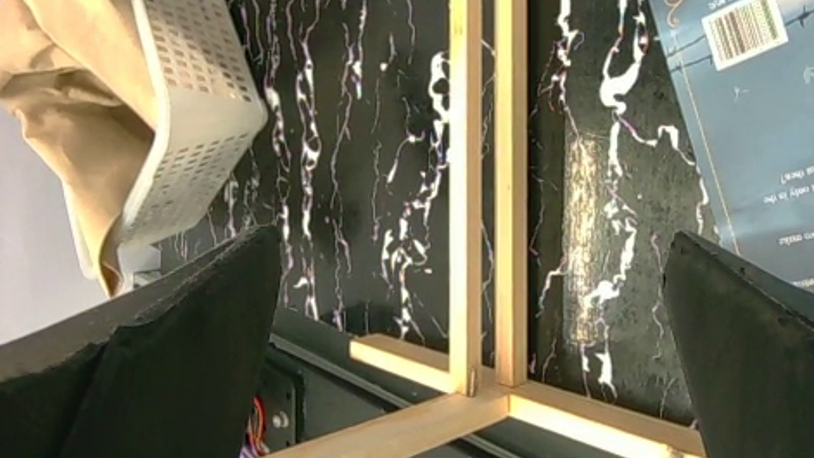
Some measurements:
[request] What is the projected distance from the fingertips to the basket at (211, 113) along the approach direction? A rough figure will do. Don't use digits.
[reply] two hundred eighty-two millimetres
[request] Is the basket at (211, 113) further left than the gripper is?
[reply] yes
